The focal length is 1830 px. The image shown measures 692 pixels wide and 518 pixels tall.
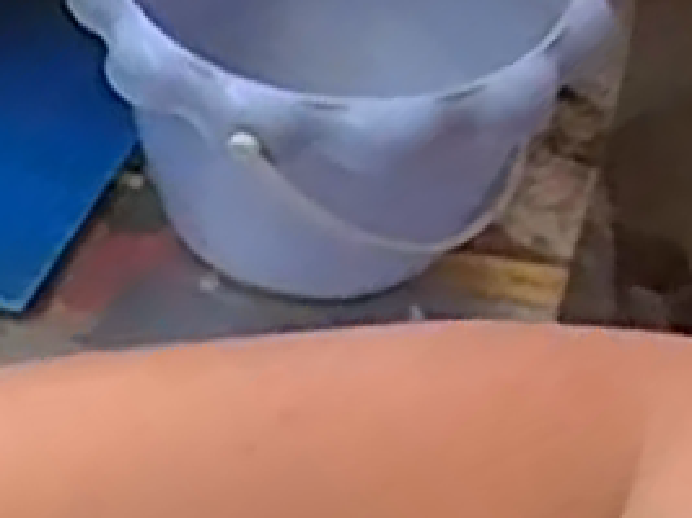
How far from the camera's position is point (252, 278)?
60.2 cm

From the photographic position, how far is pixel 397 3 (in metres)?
0.61

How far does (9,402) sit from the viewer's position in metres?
0.33

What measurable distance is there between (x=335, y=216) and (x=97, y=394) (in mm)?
205

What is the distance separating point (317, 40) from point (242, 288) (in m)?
0.09

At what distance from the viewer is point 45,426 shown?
1.086 ft

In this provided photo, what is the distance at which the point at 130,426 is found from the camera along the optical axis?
33.4 centimetres

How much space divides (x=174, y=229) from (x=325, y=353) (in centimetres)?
27.4

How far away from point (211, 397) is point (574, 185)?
0.33 m

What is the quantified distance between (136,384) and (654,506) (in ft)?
0.31

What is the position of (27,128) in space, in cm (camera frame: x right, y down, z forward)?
(-11.1, -4.6, 62.9)

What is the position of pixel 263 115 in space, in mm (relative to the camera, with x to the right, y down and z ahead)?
(-23, -40, 506)

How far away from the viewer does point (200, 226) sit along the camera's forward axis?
23.68 inches

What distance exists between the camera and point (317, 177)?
0.52 metres

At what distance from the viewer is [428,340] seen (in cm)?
35.3

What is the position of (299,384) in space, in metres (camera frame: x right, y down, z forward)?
(-0.009, 0.023, 0.341)

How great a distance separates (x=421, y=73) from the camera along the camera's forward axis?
0.58 metres
